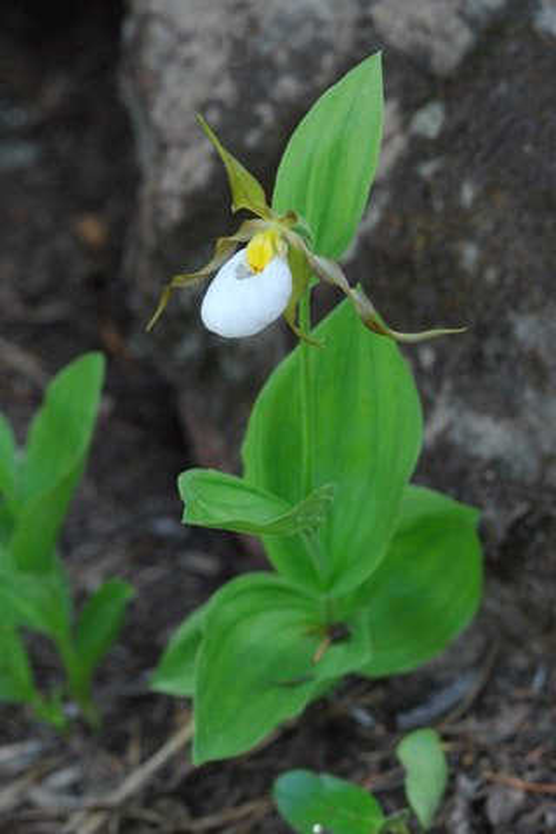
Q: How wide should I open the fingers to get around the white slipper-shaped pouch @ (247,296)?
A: 0.016 m
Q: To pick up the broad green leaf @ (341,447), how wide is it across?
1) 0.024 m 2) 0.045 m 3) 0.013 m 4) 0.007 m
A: 2) 0.045 m
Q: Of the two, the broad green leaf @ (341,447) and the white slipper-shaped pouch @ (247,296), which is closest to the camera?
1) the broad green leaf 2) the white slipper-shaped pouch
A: 2) the white slipper-shaped pouch
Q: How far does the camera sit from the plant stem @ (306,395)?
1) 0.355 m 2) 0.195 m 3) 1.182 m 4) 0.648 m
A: 1) 0.355 m
